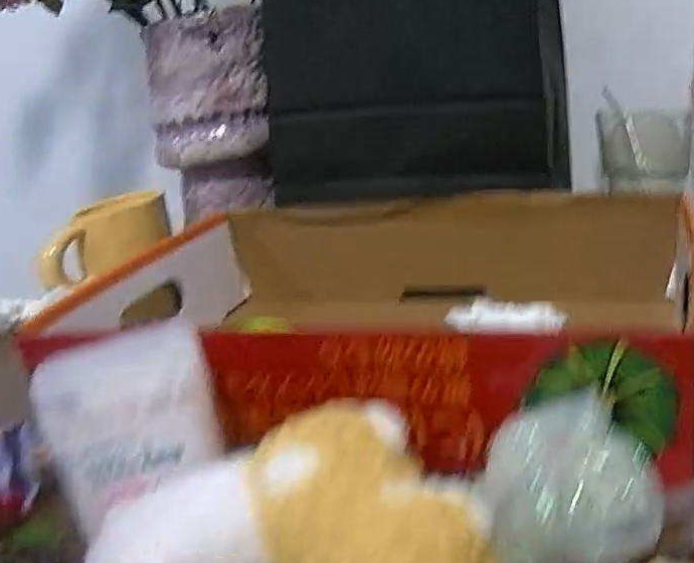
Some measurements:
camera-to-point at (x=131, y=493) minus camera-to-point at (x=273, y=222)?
-289 millimeters
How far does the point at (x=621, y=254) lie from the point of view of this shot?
458 millimeters
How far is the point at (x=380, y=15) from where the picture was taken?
613 millimeters
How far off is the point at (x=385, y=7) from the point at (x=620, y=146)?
241 millimeters
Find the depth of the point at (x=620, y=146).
638 millimeters
